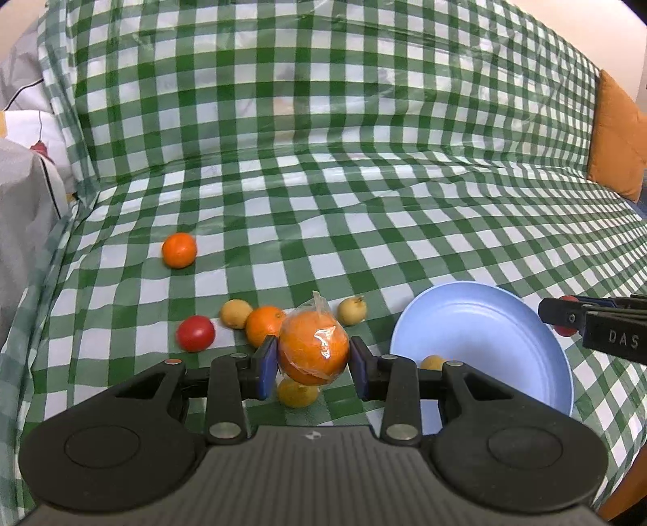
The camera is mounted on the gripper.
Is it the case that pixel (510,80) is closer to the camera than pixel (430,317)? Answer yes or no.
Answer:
No
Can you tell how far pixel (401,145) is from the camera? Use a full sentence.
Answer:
Pixel (401,145) has a depth from the camera of 21.2 inches.
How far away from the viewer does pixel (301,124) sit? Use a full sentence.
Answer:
Relative to the camera, pixel (301,124) sits at a depth of 18.4 inches.
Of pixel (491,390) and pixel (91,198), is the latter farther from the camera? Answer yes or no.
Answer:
Yes
